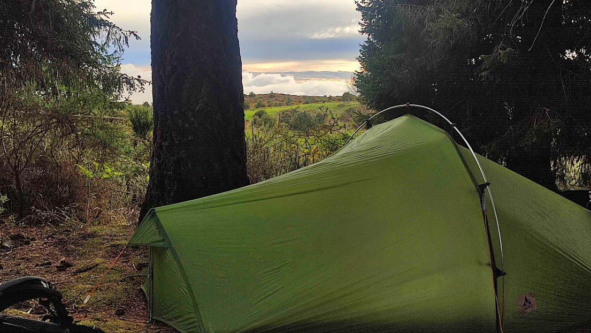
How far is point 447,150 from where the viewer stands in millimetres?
3428

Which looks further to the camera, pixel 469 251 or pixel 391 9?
pixel 391 9

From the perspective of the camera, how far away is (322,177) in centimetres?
333

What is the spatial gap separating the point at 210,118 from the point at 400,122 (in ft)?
5.31

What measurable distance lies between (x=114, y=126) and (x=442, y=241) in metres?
6.90

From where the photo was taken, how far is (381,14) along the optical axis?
898 centimetres

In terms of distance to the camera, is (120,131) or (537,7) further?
(120,131)

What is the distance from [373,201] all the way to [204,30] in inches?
88.5

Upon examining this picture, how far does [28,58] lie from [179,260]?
399cm

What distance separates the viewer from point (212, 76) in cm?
456

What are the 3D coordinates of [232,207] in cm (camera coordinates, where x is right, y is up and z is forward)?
(-38, -25, 328)

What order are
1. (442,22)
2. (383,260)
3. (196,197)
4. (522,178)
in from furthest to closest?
(442,22) > (196,197) > (522,178) > (383,260)

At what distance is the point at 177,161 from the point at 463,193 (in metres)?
2.40

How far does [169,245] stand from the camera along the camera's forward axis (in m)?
3.09

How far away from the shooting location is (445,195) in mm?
3231

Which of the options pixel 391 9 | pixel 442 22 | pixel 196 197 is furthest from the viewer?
pixel 391 9

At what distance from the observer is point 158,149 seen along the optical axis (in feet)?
15.5

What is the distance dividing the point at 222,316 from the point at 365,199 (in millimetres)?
1055

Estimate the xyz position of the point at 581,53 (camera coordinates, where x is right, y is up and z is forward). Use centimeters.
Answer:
(382, 151, 739)

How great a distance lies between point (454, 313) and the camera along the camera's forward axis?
291cm

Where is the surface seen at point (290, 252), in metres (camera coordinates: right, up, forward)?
(-0.03, -0.48, 3.05)

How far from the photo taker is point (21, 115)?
23.0ft
